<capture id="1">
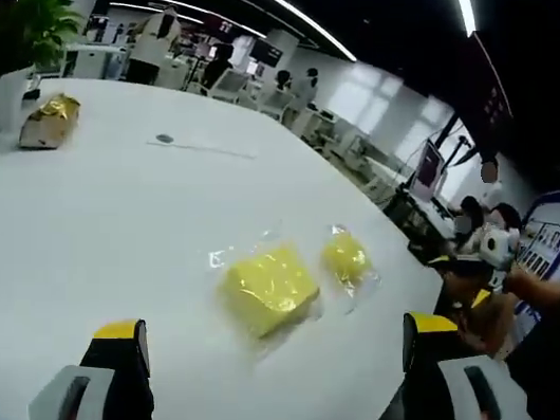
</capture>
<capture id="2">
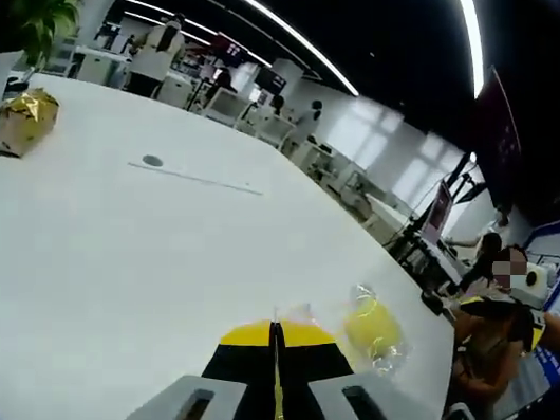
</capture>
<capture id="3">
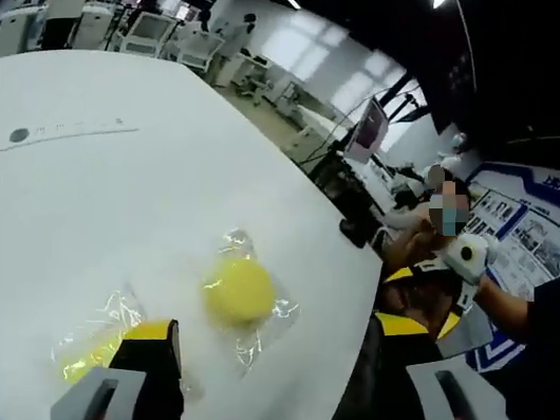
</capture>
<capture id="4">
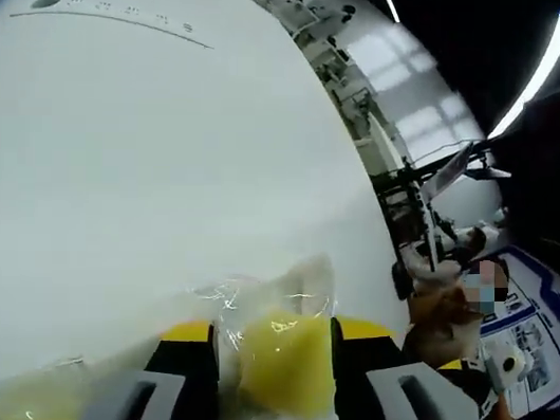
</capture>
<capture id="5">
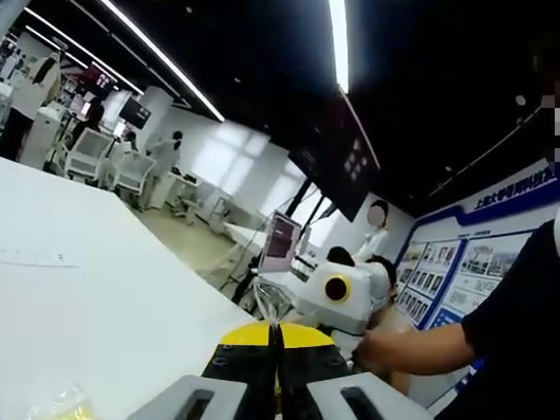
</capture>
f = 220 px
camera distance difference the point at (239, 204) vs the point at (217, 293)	4.167 metres
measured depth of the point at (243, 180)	4.995 metres
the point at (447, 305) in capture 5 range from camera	1.576 metres
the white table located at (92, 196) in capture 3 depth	0.210 metres
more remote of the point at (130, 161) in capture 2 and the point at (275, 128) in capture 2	The point at (275, 128) in capture 2
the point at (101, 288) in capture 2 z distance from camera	0.130 metres
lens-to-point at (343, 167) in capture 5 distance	0.898 metres
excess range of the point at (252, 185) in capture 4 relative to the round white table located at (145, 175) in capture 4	0.073 metres
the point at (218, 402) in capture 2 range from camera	0.042 metres
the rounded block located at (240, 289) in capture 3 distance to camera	0.224 metres
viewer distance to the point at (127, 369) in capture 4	0.070 metres
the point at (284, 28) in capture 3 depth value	3.934 metres
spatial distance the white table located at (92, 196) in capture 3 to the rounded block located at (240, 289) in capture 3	0.222 metres
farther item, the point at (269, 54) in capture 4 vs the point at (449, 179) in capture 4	The point at (449, 179) in capture 4
